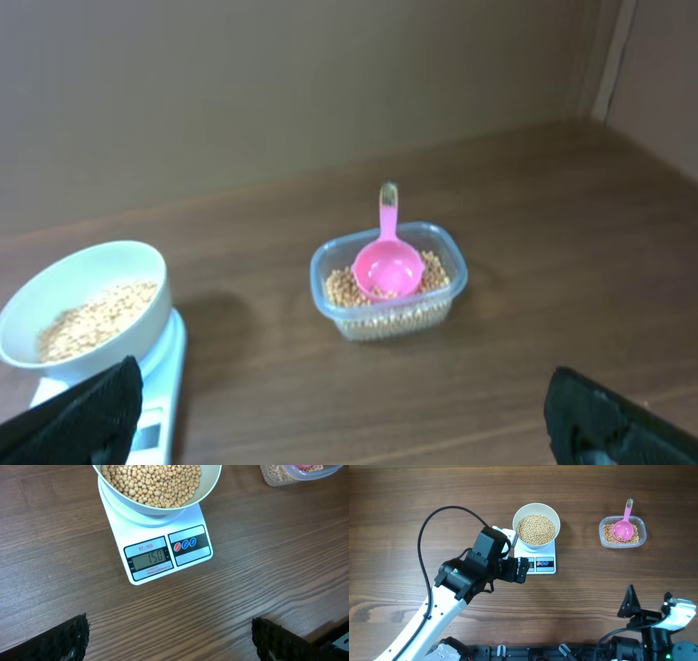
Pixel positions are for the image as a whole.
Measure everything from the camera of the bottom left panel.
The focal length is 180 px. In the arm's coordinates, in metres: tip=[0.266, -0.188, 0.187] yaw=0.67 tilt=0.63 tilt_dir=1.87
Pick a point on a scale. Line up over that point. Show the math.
Scale: at (154, 559)
Where the gripper would land: (142, 598)
Offset right in the picture ≈ 0.015 m
Offset up in the picture ≈ 0.062 m
Picture right, in the arm's axes = (cos(yaw), sin(yaw)) = (cos(0.67), sin(0.67)) = (0.784, 0.621)
Picture up, in the arm's axes = (-sin(yaw), cos(yaw)) = (-0.621, 0.784)
Move = offset right × picture right + offset up × picture up = 0.015 × (0.784, 0.621) + 0.062 × (-0.621, 0.784) = (-0.027, 0.058) m
Target = tip + move = (0.266, -0.188) + (-0.027, 0.058) = (0.239, -0.130) m
Length of the move = √((-0.027)² + 0.058²) = 0.064 m
Lined up already (within 0.02 m)? 0.064 ≥ 0.02, so no
